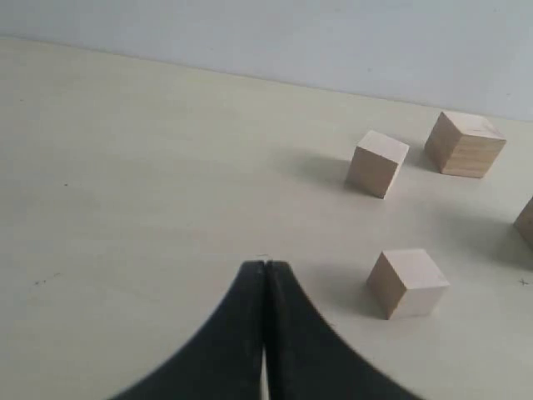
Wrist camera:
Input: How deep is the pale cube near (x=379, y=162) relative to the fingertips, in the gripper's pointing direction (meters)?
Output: 0.316
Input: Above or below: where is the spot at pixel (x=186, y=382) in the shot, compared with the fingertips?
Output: below
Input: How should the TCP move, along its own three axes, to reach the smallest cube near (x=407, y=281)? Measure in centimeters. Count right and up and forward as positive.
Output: (10.6, -10.7, 16.4)
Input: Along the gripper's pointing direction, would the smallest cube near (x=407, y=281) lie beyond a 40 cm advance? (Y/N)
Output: N
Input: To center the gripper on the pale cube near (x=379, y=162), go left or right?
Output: right
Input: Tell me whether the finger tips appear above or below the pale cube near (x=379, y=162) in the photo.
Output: below
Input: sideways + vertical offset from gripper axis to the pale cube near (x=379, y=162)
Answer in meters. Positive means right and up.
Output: (0.120, -0.062)
